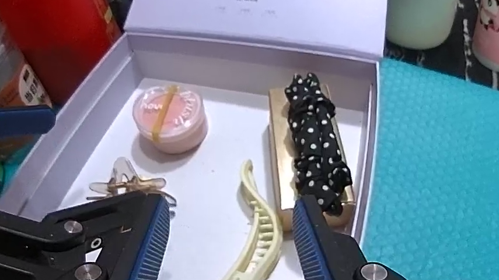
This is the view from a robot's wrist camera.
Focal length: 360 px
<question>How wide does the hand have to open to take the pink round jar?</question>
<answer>The pink round jar: about 52 mm.</answer>
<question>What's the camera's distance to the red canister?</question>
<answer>Estimated at 268 mm.</answer>
